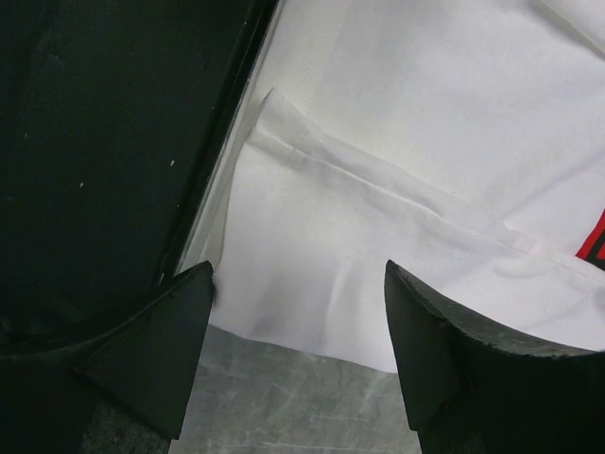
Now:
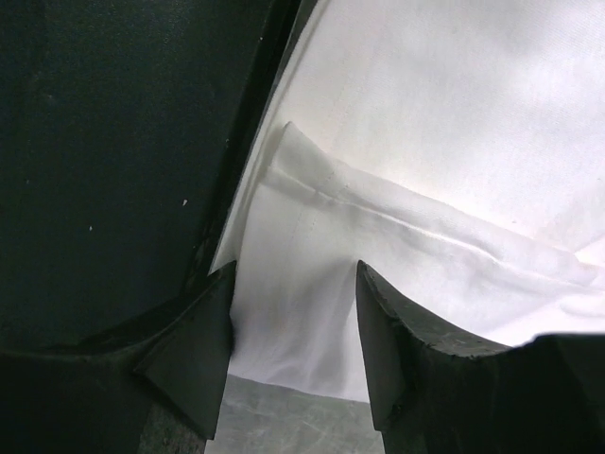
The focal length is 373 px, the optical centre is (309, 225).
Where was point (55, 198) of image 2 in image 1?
[51, 152]
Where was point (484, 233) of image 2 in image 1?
[428, 198]
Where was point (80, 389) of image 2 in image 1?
on the gripper
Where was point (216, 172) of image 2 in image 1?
[203, 136]
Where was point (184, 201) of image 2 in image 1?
[172, 162]
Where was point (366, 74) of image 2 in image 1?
[331, 58]
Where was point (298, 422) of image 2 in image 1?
[268, 383]
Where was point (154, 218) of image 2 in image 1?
[143, 176]
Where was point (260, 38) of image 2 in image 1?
[245, 22]
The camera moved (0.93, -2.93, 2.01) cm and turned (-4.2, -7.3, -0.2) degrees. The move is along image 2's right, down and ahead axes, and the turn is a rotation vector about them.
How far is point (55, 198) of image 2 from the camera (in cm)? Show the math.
In image 1: (51, 152)
Lens distortion: small
Without the rotation = (51, 152) rotated by (4.2, 7.3, 0.2) degrees = (113, 129)
Shift in y = 129 - 198 = -69 px
Pixels from centre = 129 - 225 = -96 px
Depth = (focal length * move down - pixels from centre * move ahead) / shift = (373 * (-2.93) - (-96) * 2.01) / (-69) = (-1092.89 - (-192.96)) / (-69) = -899.93 / (-69) = 13.0 cm
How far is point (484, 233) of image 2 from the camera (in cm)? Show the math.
In image 1: (428, 198)
Lens distortion: small
Without the rotation = (428, 198) rotated by (4.2, 7.3, 0.2) degrees = (484, 169)
Shift in y = 169 - 233 = -64 px
Pixels from centre = 169 - 225 = -56 px
Depth = (focal length * move down - pixels from centre * move ahead) / shift = (373 * (-2.93) - (-56) * 2.01) / (-64) = (-1092.89 - (-112.56)) / (-64) = -980.33 / (-64) = 15.3 cm
